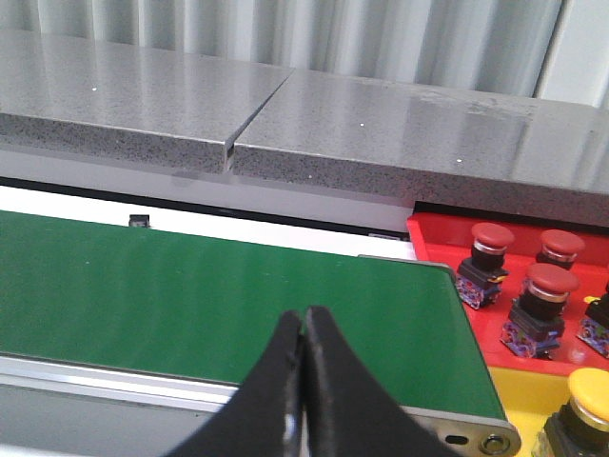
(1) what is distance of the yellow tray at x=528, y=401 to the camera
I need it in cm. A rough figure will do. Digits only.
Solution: 34
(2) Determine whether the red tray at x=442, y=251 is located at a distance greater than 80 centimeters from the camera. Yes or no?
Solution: no
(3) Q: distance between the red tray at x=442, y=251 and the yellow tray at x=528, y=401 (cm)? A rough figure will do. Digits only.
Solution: 22
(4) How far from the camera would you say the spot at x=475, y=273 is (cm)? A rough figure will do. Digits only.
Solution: 44
